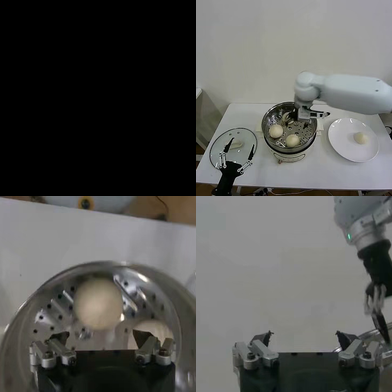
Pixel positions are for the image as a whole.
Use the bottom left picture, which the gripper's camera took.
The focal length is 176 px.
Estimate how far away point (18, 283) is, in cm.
40.5
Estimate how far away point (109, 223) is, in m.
0.402
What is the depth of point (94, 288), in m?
0.238
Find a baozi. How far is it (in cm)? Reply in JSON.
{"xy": [98, 303], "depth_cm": 23.0}
